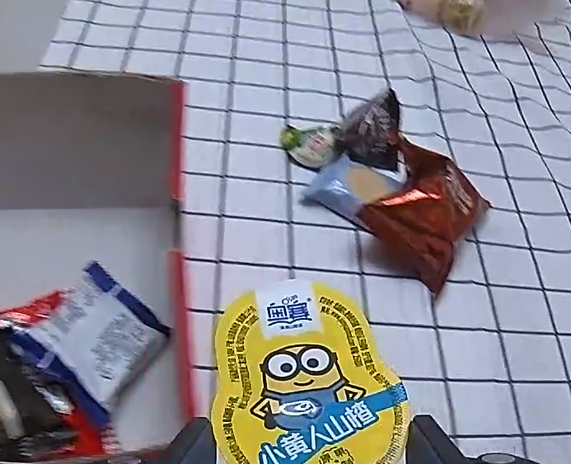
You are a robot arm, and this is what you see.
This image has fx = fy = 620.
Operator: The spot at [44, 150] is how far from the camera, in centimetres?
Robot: 36.1
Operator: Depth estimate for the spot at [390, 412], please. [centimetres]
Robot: 14.8
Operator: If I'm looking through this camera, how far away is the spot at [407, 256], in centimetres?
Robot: 40.2
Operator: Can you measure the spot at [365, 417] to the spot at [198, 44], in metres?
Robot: 0.472
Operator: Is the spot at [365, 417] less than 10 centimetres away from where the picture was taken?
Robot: No.
